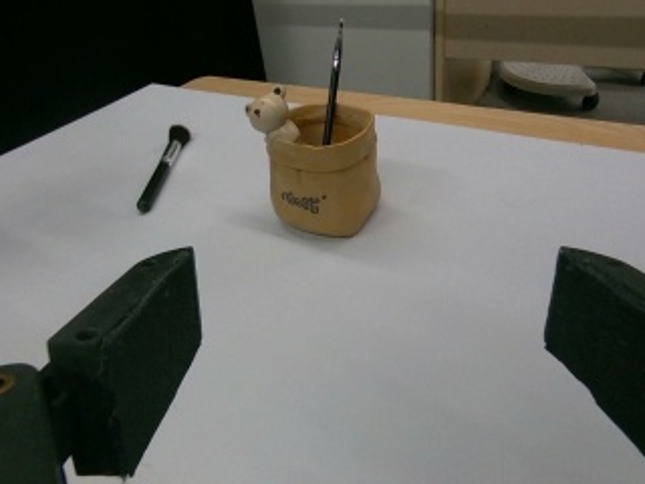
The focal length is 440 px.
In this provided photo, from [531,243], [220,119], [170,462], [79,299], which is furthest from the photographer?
[220,119]

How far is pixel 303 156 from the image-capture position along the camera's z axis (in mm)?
287

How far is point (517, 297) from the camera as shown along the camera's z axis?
0.259 metres

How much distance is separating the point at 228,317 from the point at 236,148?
24.1 cm

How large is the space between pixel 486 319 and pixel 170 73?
61.05 inches

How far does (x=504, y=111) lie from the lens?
490 mm

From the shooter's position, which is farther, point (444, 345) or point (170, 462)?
point (444, 345)

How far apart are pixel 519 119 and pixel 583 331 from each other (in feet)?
1.453

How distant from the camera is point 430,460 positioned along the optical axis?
195mm

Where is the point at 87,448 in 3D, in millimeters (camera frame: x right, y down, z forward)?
(-36, 31, 67)

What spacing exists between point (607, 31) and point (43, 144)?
4.557 feet

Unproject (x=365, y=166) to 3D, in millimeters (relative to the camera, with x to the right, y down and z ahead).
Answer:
(30, -52, 302)

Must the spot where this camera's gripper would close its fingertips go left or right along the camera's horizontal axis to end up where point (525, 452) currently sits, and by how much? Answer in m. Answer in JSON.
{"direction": "right", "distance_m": 0.078}

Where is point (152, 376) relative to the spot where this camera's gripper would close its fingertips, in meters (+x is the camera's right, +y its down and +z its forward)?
(-0.041, 0.017, -0.036)

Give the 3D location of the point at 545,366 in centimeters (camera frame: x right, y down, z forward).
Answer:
(11.5, 6.4, 22.1)

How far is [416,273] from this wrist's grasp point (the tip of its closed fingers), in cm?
18.3

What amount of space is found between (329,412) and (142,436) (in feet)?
0.528

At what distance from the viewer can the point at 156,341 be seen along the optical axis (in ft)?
0.254

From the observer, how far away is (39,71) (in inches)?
48.01

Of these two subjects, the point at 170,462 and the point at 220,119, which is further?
the point at 220,119

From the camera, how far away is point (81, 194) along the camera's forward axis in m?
0.438

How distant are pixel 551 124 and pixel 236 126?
34.8 cm

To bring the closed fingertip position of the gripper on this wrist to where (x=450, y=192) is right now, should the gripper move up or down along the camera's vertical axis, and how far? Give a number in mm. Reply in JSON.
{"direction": "up", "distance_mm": 46}

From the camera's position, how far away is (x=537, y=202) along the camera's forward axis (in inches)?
12.82

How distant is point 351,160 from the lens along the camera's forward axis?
288 mm

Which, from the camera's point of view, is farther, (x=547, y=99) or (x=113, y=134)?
(x=547, y=99)

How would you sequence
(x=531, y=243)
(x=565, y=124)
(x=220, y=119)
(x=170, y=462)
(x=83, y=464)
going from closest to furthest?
(x=83, y=464)
(x=170, y=462)
(x=531, y=243)
(x=565, y=124)
(x=220, y=119)
